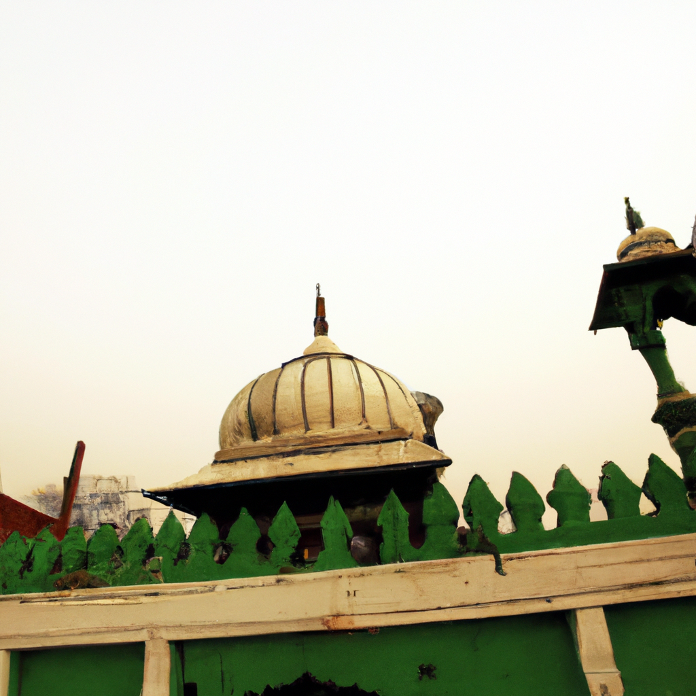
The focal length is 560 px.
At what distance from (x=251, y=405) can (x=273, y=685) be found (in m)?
2.81

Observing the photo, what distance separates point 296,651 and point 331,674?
0.21m

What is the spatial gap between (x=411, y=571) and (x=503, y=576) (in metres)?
0.46

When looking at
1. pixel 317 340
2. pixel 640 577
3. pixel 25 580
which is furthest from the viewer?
pixel 317 340

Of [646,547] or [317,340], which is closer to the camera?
[646,547]

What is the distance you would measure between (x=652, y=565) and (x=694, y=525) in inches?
12.3

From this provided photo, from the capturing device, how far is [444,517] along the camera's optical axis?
2967 mm

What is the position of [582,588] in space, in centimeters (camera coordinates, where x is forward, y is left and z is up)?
(274, -115, -118)

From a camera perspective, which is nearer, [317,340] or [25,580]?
[25,580]

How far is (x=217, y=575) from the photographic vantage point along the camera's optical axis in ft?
10.1

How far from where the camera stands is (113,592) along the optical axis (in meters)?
3.11

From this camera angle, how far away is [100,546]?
3277 mm

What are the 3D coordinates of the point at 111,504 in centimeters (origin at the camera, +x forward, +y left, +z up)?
(2200, 930, -617)

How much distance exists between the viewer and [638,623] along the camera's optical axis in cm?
275

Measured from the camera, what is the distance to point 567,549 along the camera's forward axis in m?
2.80

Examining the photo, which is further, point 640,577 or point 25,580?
point 25,580

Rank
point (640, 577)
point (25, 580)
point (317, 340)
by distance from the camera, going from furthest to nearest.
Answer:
1. point (317, 340)
2. point (25, 580)
3. point (640, 577)

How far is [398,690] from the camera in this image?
285 cm

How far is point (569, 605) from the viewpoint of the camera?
273cm

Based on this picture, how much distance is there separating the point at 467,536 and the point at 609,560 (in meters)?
0.69

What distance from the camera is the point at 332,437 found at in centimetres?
477

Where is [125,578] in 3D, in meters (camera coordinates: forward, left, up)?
(3.18, 1.27, -1.31)

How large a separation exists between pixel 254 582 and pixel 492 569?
1241 mm
